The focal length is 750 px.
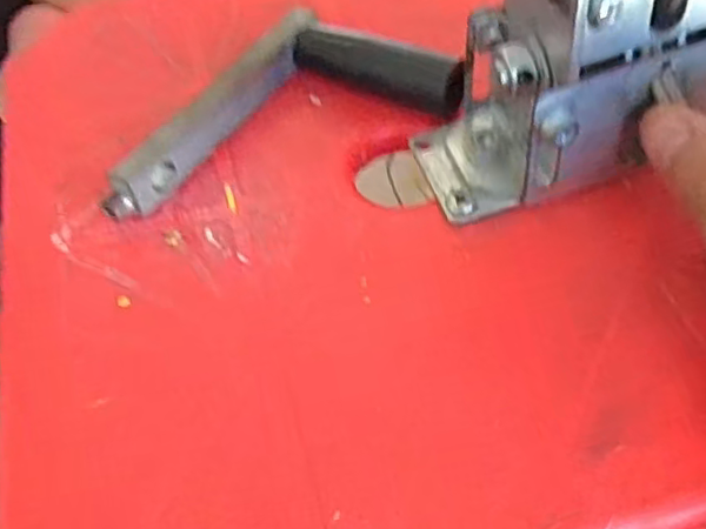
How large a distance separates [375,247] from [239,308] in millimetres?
43

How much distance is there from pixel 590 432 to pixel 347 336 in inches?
2.55

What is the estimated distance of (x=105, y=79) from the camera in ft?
0.883

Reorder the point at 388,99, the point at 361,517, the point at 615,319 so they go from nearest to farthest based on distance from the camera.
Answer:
the point at 361,517, the point at 615,319, the point at 388,99

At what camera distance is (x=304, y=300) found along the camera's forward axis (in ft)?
0.696

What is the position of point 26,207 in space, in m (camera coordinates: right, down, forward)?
(-0.101, -0.018, 0.233)

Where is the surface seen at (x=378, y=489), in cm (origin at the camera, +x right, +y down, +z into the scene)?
(0.6, 5.1, 17.8)

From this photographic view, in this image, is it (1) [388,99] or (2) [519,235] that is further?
(1) [388,99]

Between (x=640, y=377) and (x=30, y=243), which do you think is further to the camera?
(x=30, y=243)

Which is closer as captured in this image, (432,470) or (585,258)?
(432,470)

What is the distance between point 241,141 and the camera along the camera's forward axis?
252 millimetres

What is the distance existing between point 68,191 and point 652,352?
0.177m

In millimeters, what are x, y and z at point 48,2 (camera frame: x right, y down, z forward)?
(-348, -300, 844)

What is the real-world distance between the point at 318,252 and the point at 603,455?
94 millimetres

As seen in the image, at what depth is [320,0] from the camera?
293 millimetres

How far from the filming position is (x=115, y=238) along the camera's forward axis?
22.7 centimetres

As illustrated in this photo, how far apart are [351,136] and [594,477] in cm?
13.1

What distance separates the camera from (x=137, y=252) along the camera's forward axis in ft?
0.736

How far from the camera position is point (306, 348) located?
202 mm

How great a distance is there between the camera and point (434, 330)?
203mm

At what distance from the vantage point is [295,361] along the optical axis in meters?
0.200

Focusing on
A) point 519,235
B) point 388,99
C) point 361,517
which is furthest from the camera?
point 388,99

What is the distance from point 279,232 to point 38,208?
75 mm
